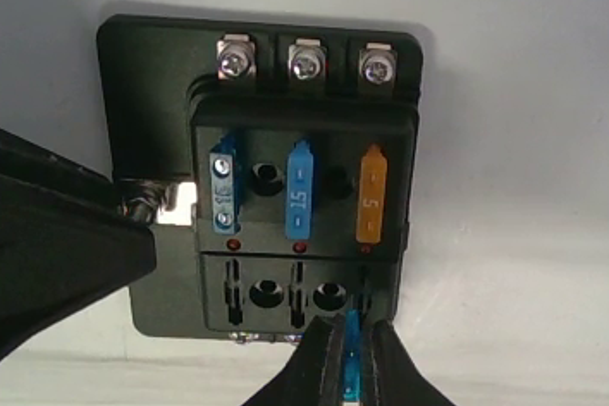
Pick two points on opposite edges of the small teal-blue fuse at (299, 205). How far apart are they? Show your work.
Actual size ≈ 2.1 cm
Opposite edges: (298, 240), (301, 142)
Size in pixels = √((301 − 298)² + (240 − 142)²) = 98 px
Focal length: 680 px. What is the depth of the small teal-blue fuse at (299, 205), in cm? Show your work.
Distance from the camera = focal length × actual size ÷ size in pixels = 680 × 2.1 ÷ 98 = 14.6 cm
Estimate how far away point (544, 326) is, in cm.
19.6
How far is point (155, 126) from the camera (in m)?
0.157
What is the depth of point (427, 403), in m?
0.094
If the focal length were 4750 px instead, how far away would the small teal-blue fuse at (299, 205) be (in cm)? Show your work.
Distance from the camera = focal length × actual size ÷ size in pixels = 4750 × 2.1 ÷ 98 = 101.8 cm
